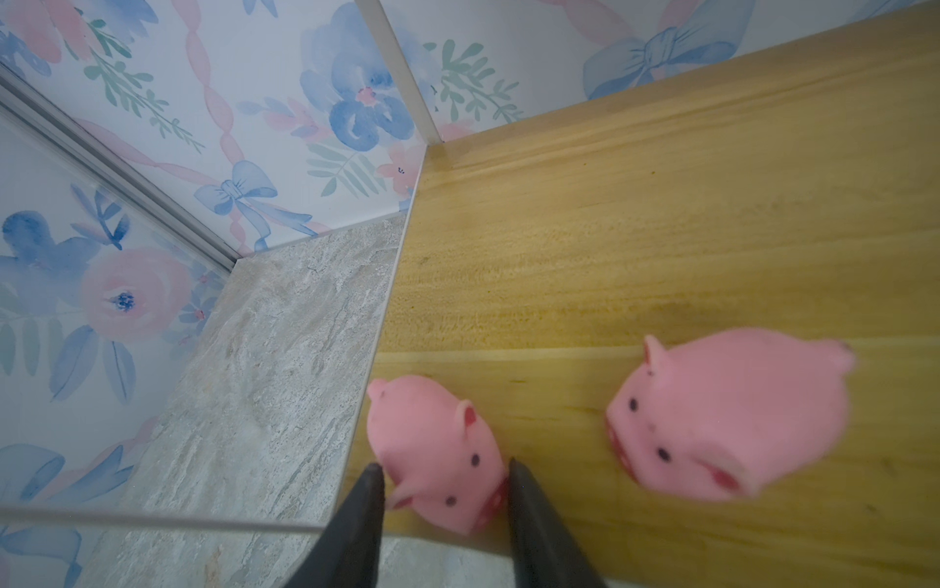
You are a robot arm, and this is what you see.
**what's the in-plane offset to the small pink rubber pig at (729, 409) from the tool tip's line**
2.4 inches to the right, 1.5 inches up

